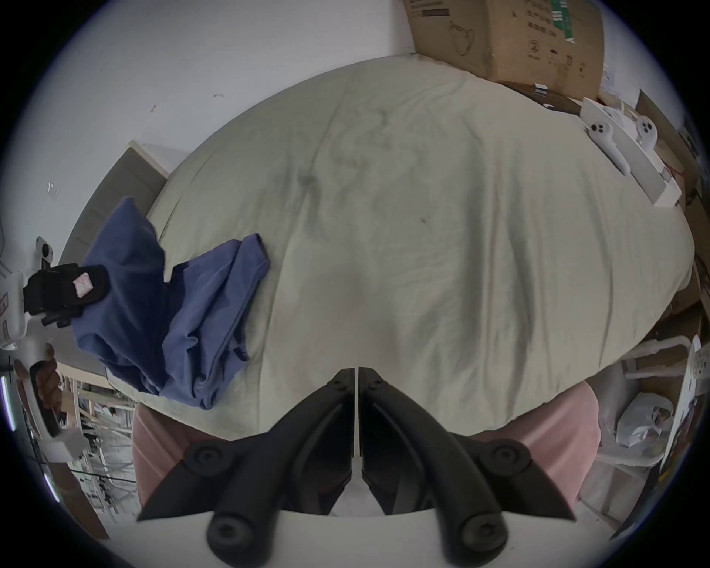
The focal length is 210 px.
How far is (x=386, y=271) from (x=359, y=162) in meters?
0.156

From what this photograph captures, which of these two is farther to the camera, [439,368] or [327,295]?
[327,295]

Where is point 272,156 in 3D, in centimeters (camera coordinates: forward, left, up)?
(31.9, 15.0, 23.4)

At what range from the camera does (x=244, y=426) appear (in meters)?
0.156

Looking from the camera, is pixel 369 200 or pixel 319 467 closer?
pixel 319 467

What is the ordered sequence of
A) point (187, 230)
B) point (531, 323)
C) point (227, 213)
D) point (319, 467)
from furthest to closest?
point (187, 230), point (227, 213), point (531, 323), point (319, 467)

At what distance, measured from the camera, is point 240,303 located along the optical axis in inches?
7.51

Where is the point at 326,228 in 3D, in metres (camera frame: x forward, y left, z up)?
(0.208, 0.029, 0.057)

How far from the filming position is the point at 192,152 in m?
0.738

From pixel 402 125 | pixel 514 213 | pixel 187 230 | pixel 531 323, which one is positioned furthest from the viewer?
pixel 187 230

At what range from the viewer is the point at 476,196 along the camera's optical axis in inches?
6.78

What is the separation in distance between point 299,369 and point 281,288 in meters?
0.078

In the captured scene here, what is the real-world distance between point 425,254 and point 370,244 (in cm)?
5.0

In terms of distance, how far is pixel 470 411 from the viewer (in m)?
0.114

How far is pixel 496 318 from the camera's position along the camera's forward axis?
0.431 ft

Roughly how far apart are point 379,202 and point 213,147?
791 millimetres

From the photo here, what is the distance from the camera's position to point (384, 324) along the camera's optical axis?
15.7 centimetres

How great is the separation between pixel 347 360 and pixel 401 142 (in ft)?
0.872

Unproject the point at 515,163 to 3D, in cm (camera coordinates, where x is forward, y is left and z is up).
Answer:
(17.2, -18.8, 14.2)

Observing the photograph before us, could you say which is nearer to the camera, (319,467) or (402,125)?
(319,467)

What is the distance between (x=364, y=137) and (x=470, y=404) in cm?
33.5

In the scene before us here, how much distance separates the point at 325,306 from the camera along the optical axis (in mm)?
176

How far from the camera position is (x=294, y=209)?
235 mm
